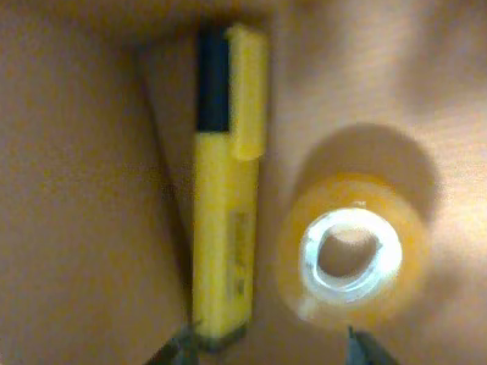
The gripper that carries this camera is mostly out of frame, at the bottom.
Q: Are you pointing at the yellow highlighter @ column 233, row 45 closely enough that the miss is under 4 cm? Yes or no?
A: No
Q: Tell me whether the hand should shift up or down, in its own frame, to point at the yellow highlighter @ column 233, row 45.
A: up
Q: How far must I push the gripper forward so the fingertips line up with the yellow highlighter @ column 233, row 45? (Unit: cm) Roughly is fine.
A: 7
